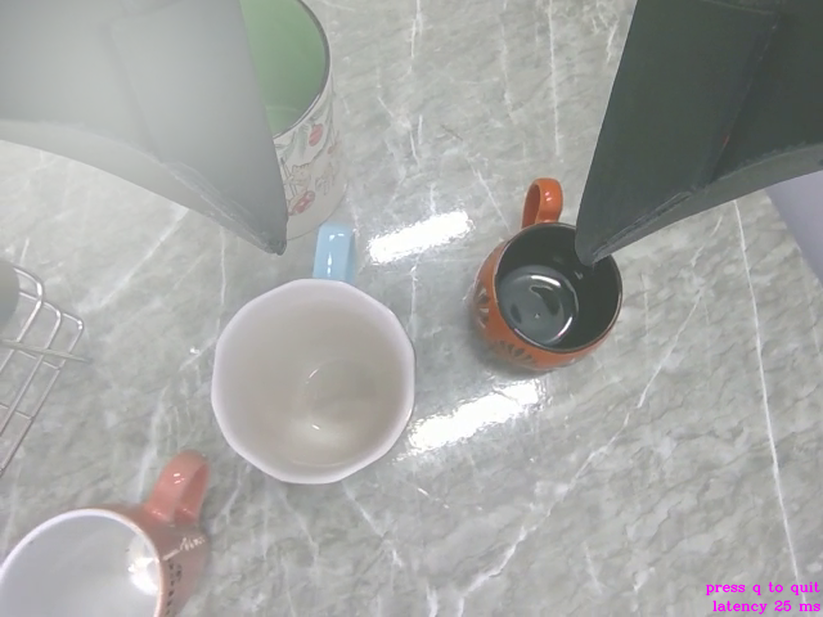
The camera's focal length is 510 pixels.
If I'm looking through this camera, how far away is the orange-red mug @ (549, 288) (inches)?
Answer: 13 inches
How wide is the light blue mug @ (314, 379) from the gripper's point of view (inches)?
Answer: 3 inches
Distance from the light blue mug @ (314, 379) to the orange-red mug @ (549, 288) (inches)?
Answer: 6 inches
